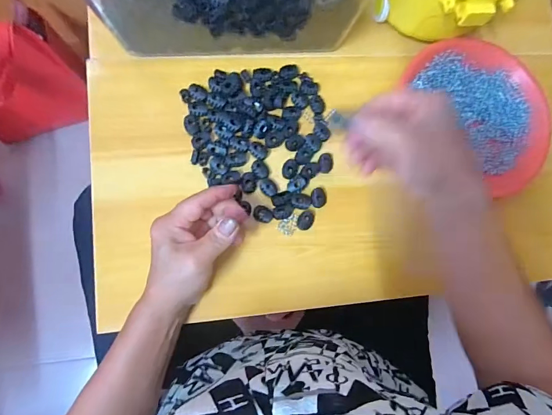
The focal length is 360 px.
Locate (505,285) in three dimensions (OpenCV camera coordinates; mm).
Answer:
(196, 66, 290)

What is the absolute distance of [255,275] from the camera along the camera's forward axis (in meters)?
0.39

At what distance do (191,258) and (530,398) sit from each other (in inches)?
11.37

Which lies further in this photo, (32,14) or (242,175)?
(32,14)

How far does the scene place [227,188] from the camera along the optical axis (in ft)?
1.16

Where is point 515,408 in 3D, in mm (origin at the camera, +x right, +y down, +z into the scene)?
(172, 144, 235)

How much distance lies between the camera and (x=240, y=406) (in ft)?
0.78

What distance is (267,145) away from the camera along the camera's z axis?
0.42 m

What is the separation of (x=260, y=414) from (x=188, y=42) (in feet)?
1.28

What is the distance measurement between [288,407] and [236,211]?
18.8cm

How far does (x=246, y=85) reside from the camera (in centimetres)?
43.2

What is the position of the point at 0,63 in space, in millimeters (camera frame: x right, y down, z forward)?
(-441, -228, 632)

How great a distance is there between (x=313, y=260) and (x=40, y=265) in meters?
0.73

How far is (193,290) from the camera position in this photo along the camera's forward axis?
0.33 metres

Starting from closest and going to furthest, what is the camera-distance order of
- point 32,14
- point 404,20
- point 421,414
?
point 421,414 → point 404,20 → point 32,14

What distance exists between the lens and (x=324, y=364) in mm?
273

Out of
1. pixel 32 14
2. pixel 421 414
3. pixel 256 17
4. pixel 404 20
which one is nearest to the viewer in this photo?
pixel 421 414

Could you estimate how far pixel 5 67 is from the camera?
0.64m

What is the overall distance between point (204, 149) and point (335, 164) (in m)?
0.15

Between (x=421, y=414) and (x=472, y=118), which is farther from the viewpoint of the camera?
(x=472, y=118)

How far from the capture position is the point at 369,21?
0.46 metres

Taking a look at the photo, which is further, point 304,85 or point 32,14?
point 32,14

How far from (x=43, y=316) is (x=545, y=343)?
3.118ft
